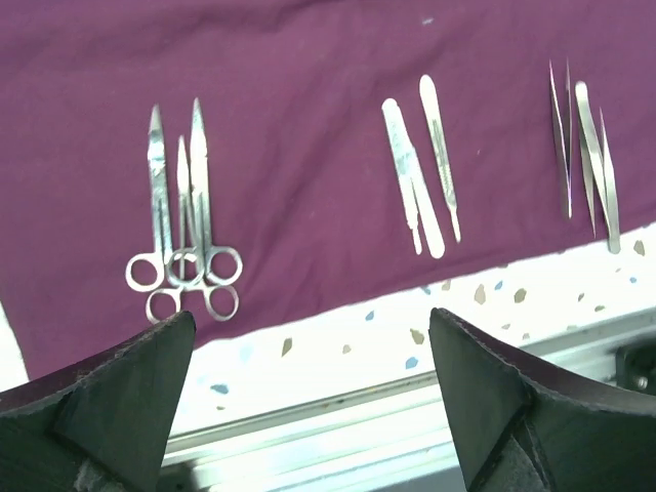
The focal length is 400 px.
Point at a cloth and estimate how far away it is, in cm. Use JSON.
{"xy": [292, 77], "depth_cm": 29.3}
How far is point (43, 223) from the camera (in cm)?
28.5
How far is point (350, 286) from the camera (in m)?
0.33
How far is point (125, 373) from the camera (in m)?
0.10
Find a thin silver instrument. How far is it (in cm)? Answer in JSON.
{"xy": [426, 86], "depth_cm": 31.1}
